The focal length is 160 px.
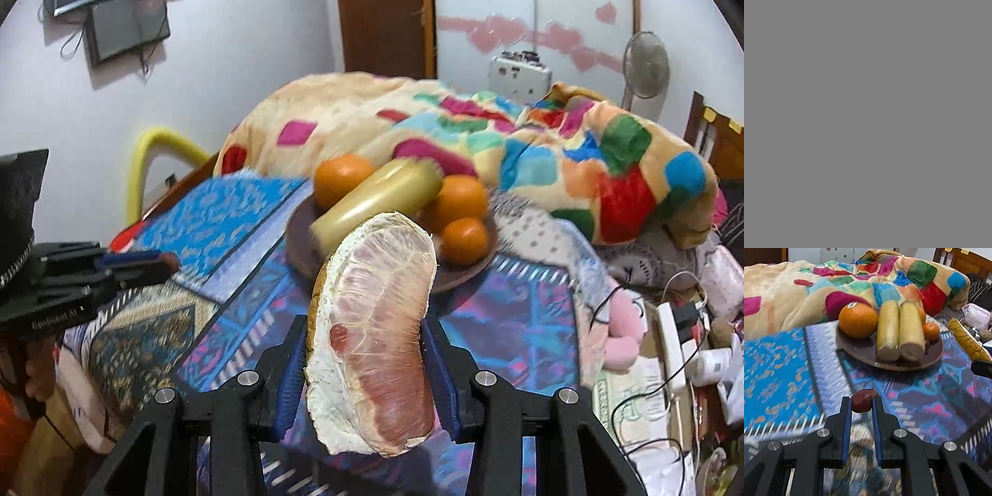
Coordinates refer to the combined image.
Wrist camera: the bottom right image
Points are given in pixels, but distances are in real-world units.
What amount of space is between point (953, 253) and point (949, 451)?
5.802 ft

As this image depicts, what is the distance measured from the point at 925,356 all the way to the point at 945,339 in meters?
0.111

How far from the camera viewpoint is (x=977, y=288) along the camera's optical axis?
0.866 meters

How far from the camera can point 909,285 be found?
2.083ft

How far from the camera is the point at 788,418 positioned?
0.559 ft

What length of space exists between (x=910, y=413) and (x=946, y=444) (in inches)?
4.99

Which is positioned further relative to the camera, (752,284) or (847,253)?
(847,253)

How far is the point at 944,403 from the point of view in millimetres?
210

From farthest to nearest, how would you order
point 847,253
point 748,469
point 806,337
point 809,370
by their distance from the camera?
point 847,253, point 806,337, point 809,370, point 748,469

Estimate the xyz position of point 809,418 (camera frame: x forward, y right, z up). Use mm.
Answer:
(176, -68, -55)

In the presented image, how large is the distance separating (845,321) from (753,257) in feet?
8.540

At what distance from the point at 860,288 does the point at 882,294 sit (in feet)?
0.298

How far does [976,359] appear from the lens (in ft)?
0.512

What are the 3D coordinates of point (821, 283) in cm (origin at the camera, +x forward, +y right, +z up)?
(47.5, -15.6, 29.9)

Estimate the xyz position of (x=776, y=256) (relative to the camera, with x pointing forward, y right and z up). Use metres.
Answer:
(1.649, -1.354, 1.688)

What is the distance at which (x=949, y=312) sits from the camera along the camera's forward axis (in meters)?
0.712

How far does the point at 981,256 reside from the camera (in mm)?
869

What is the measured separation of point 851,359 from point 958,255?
5.342 feet

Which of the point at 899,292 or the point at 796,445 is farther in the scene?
the point at 899,292

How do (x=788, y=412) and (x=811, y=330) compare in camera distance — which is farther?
(x=811, y=330)

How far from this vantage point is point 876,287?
58.5 centimetres

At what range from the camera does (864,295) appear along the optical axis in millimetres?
530

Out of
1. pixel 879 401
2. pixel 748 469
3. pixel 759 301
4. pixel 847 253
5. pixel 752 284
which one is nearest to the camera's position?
pixel 748 469
